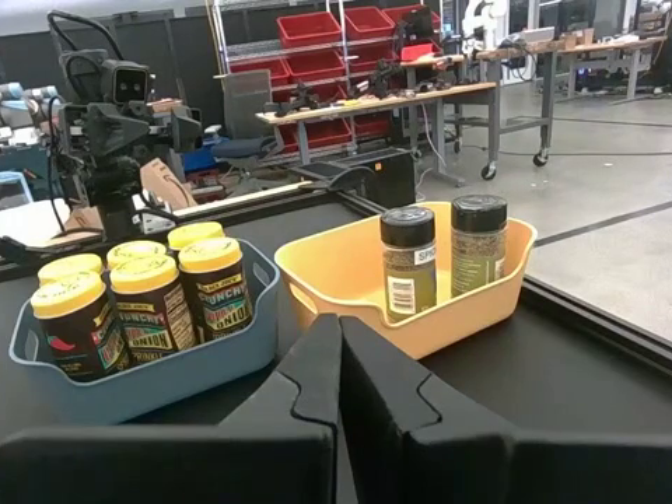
farther from lens, point (412,158) or point (443,188): point (443,188)
point (507,409) range from camera: 0.31 m
d_depth(point (479,30), point (20,332)): 3.13 m
point (373,357)/point (648,170) farther from lens: point (648,170)
